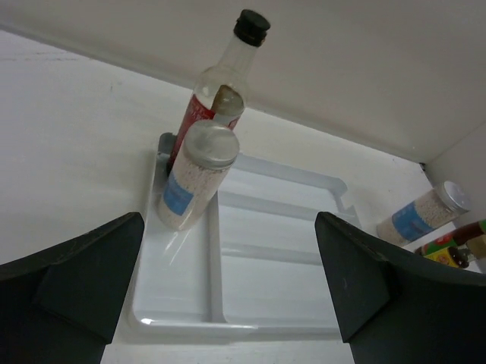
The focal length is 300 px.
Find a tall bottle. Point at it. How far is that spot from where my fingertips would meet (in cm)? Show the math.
Where the fingertips would meet: pixel (228, 219), depth ≈ 14.9 cm
Tall bottle: pixel (218, 98), depth ≈ 32.2 cm
Ahead = object depth - fingertip depth = 32.2 - 14.9 = 17.3 cm
Right of the fingertips ≈ -1.6 cm
Down from the fingertips ≈ -11.2 cm
Distance = √(ahead² + right² + down²) = √(17.3² + (-1.6)² + (-11.2)²) = 20.7 cm
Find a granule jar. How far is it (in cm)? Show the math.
Location: (444, 202)
Edge pixels: (413, 201), (431, 231)
Size in pixels = √((431 - 413)² + (231 - 201)²) = 35 px
Physical size ≈ 5.6 cm
Depth = focal length × physical size / size in pixels = 300 × 5.6 / 35 = 48.0 cm
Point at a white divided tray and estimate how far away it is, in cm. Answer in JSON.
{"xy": [240, 274], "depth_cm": 39.4}
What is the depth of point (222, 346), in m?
0.335
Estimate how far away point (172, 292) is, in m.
0.346
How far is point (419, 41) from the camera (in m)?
0.567
